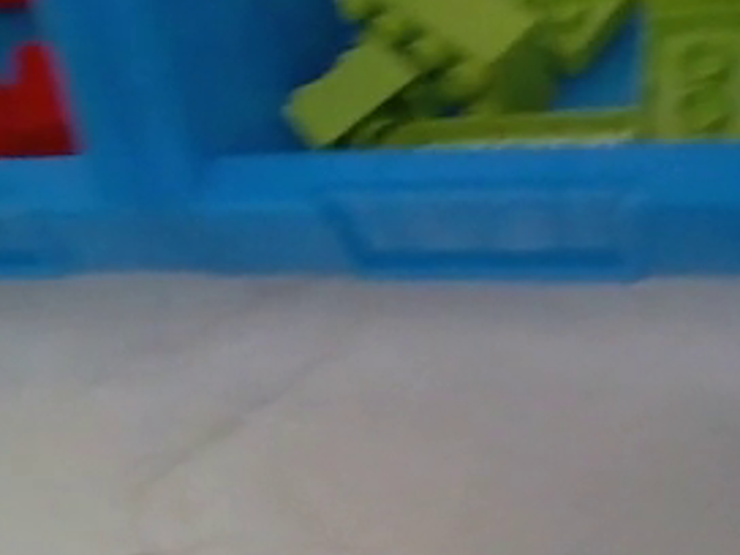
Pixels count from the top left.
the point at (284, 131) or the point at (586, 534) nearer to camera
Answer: The point at (586, 534).
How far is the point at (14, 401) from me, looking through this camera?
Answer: About 316 mm.
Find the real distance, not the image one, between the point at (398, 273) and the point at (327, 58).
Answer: About 86 mm.
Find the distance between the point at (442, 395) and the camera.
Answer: About 273 mm.
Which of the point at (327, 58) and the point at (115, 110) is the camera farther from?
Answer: The point at (327, 58).
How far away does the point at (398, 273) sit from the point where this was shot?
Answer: About 267 mm.
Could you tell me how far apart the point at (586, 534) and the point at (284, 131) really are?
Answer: About 133 mm.
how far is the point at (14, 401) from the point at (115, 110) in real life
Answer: About 108 mm.
